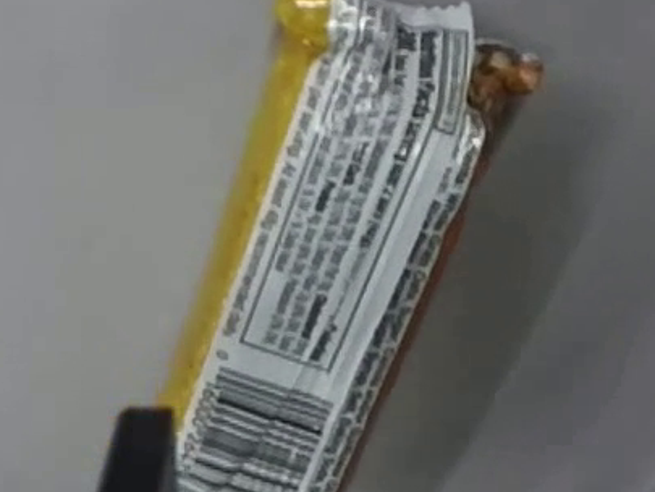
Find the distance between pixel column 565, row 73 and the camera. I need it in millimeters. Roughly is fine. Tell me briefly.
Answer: Depth: 233 mm.
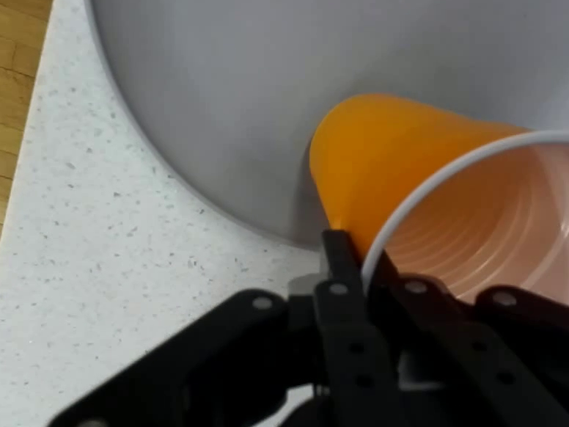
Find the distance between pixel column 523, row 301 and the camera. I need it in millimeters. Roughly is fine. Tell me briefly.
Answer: Depth: 123 mm.
